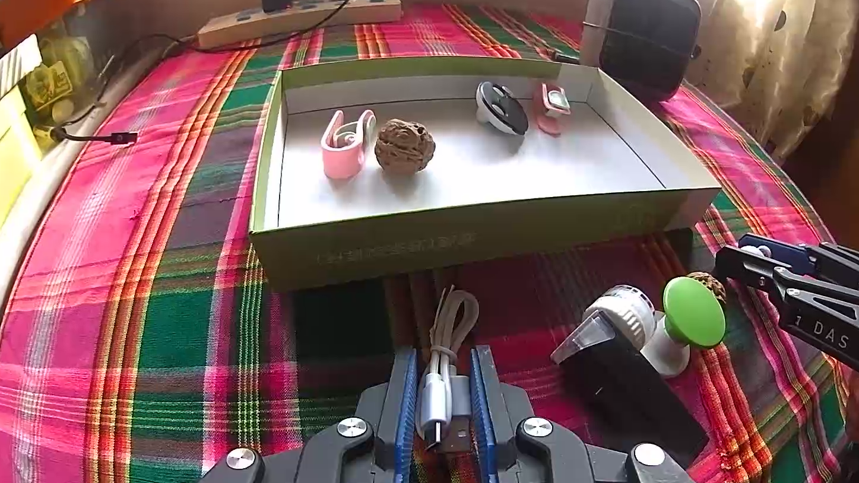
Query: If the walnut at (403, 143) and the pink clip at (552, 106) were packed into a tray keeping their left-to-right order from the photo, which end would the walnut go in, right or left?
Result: Left.
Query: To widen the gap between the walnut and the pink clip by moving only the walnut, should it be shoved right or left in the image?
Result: Left.
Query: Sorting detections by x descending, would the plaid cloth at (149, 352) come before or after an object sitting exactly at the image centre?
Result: After.
